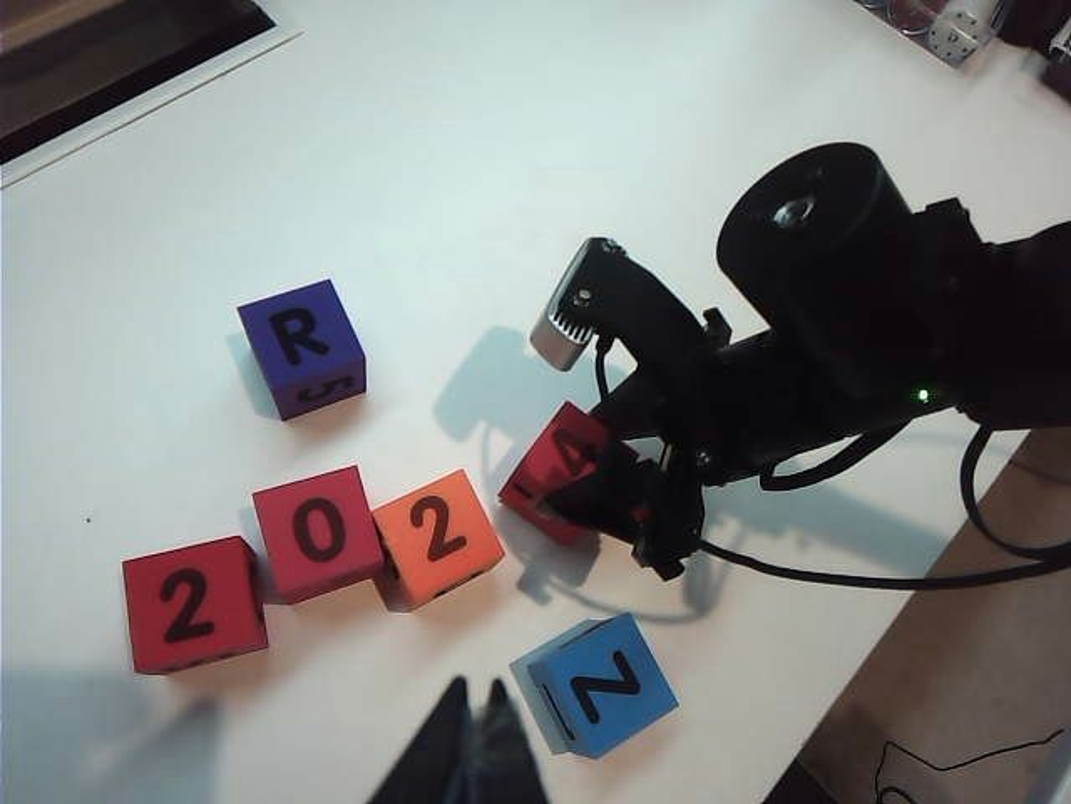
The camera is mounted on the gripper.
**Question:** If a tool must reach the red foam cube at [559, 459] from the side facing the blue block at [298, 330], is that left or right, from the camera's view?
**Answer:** left

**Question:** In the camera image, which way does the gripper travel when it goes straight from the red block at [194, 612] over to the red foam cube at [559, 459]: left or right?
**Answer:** right

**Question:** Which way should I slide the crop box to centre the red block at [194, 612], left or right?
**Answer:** left

